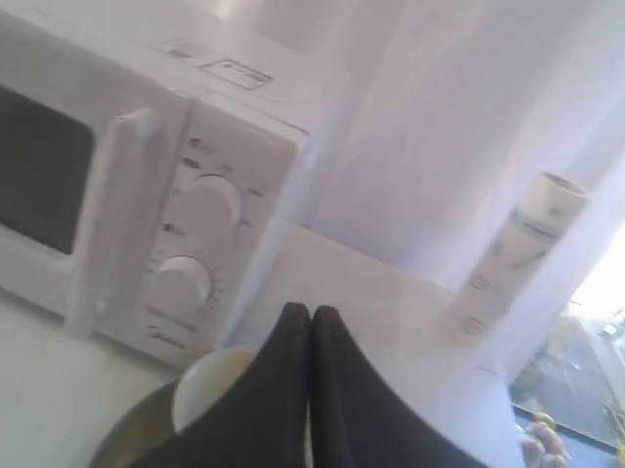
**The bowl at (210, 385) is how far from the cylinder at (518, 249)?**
41.0 cm

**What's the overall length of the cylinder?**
26.1 cm

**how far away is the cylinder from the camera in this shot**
61.2 cm

